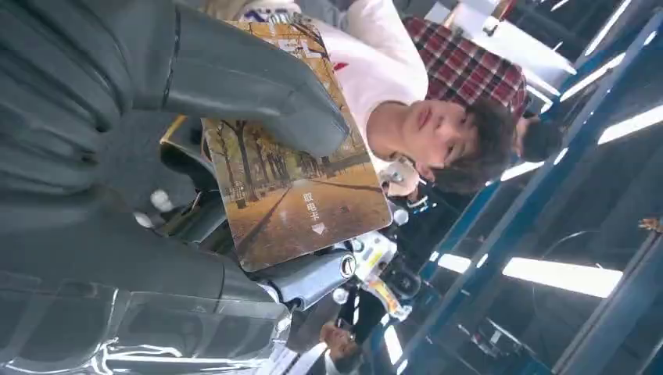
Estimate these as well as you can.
farther of the point at (370, 273) and the point at (447, 96) ... The point at (370, 273).
the point at (464, 56) / the point at (579, 352) distance ... 1.5 metres.
depth at the point at (442, 55) ... 1.5 metres.
